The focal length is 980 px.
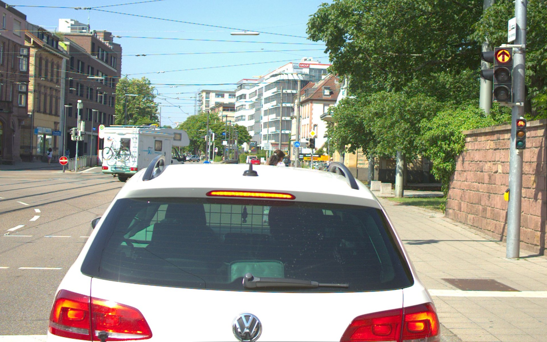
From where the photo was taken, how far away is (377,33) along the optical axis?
26.3 m

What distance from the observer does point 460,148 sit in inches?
861

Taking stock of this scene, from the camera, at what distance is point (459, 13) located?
2568 centimetres

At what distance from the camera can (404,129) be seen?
127ft

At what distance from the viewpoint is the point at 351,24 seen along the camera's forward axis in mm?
27466

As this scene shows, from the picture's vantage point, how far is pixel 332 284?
370 centimetres

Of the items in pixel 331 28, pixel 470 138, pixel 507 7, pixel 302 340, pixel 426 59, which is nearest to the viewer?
pixel 302 340

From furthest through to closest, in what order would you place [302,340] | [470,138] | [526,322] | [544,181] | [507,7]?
1. [507,7]
2. [470,138]
3. [544,181]
4. [526,322]
5. [302,340]

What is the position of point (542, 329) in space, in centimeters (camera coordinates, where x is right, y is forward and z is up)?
(233, 839, -138)

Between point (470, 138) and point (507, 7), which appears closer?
point (470, 138)

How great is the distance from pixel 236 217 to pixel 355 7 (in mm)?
22828

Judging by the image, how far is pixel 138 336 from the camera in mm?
3730

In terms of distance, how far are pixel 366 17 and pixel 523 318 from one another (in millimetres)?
17790

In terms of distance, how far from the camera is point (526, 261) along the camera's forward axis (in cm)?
1443

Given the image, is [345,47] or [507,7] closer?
[507,7]

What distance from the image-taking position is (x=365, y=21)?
25713 mm

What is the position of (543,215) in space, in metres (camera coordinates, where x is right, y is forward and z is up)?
(4.39, 15.77, -0.76)

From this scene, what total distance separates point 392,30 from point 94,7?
27.5 feet

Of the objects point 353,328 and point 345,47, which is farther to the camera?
point 345,47

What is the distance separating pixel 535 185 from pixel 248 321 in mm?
13490

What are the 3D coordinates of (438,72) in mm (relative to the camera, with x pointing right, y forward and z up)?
(5581, 32761, 3157)

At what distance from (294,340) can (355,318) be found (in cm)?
25

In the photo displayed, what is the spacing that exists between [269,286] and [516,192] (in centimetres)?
1444
